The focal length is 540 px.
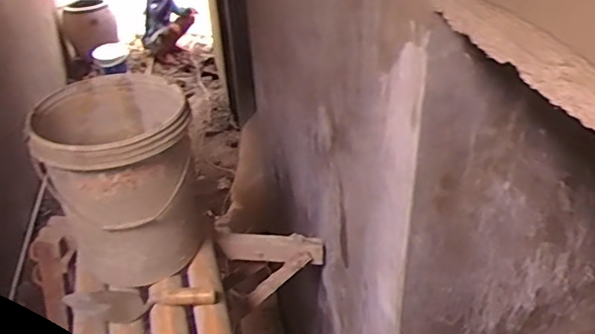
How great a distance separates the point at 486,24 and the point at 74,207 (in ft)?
2.921

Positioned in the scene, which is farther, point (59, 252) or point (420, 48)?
point (59, 252)

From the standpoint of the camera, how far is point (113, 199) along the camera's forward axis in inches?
42.06

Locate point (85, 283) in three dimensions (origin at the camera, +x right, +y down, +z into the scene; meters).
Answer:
(-0.477, 0.261, 1.215)

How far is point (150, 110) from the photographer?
1342 mm

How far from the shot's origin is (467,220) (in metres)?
0.808

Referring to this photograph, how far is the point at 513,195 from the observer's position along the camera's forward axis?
80.0 centimetres

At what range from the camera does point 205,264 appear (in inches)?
50.21

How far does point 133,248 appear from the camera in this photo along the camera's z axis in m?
1.149

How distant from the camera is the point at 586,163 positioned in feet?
2.614

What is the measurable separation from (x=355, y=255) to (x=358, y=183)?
176 millimetres

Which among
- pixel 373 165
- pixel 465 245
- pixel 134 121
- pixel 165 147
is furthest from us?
pixel 134 121

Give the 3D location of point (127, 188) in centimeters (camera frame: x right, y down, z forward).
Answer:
(-33.3, 4.3, 106.3)

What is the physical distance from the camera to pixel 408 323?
0.897m

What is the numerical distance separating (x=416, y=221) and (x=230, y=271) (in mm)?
864

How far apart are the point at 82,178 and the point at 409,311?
2.120 feet

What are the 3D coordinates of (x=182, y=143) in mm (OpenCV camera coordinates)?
(-226, -46, 1064)

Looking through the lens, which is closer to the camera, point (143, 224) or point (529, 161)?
point (529, 161)

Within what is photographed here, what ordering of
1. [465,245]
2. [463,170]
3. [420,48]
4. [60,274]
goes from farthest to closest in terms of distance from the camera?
[60,274] → [465,245] → [463,170] → [420,48]

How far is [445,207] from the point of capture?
0.779m

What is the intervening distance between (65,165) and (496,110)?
0.765 metres

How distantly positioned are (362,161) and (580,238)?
1.242 ft
